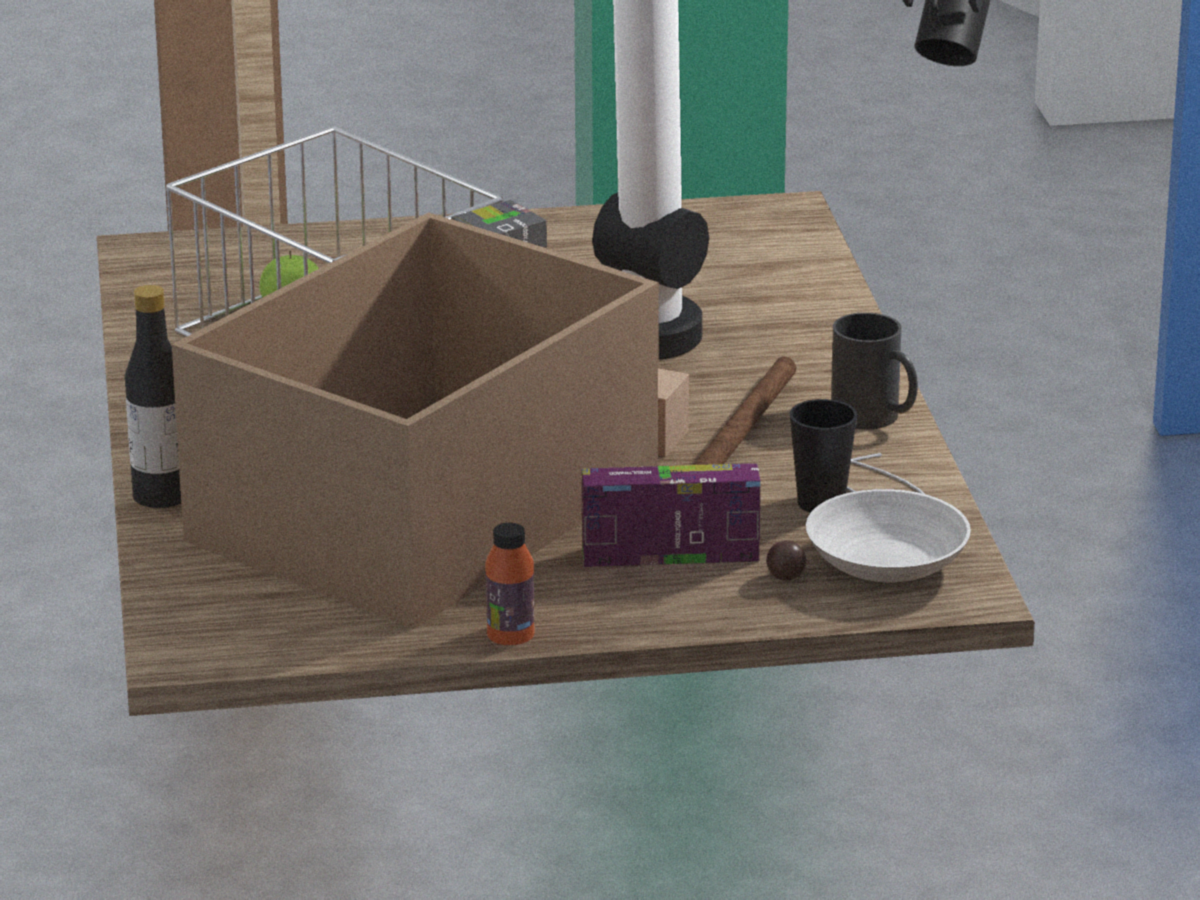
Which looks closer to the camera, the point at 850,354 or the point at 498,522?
the point at 498,522

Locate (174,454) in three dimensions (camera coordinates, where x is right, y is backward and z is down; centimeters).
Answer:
(-43.4, -389.5, 0.5)

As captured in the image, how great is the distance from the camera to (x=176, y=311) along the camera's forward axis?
427.2 centimetres

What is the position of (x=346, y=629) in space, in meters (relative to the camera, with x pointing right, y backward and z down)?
(-0.245, -3.693, 0.173)

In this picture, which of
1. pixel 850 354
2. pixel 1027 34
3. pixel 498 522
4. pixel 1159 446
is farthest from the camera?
pixel 1027 34

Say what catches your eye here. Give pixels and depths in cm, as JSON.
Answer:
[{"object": "bottle", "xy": [152, 406], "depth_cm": 386.3}, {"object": "bowl", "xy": [888, 534], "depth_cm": 384.5}]

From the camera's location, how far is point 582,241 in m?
4.51

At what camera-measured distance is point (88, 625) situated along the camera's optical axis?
5.35 m

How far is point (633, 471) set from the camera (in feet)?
12.42

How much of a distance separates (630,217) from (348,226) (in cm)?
50.3

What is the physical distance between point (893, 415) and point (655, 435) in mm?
285

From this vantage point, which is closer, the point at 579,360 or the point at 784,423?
the point at 579,360

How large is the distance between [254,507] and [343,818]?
120.7 centimetres

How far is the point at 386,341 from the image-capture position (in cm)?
402.2

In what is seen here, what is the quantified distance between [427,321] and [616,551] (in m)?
0.42

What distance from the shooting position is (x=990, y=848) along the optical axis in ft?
15.85

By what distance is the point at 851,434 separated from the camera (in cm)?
386.4

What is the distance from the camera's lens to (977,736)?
199.72 inches
